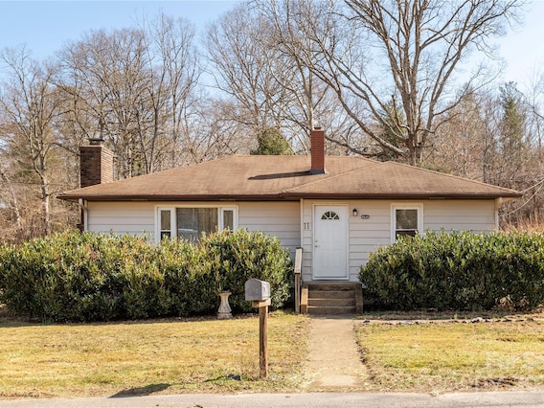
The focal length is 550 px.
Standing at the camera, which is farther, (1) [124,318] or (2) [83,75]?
(2) [83,75]

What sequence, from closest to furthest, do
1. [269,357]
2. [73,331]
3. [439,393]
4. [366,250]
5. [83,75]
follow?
[439,393]
[269,357]
[73,331]
[366,250]
[83,75]

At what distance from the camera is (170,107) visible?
35.1 m

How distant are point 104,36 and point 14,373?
30.3 meters

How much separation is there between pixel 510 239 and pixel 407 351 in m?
5.52

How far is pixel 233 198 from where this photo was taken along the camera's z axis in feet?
47.1

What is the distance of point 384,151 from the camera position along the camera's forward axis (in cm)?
3096

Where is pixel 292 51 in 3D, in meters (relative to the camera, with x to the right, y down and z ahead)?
(1.08, -7.98, 28.94)

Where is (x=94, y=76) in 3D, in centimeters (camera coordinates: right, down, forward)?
(-1061, -764, 3326)

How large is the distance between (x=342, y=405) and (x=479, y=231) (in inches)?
382

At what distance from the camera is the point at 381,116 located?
31084 millimetres

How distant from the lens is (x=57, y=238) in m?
12.4

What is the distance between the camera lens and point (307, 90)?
3198 centimetres

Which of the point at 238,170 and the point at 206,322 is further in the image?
the point at 238,170

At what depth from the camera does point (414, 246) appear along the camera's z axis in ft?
40.2

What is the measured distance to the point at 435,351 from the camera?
308 inches

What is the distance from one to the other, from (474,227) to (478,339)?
595cm

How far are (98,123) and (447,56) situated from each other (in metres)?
20.2

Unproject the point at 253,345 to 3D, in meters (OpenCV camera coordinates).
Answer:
(-0.29, 2.20, 8.64)

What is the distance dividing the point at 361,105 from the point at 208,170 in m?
20.6

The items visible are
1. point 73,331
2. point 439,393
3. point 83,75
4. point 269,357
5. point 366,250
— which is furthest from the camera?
point 83,75

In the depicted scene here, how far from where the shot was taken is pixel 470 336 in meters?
8.93
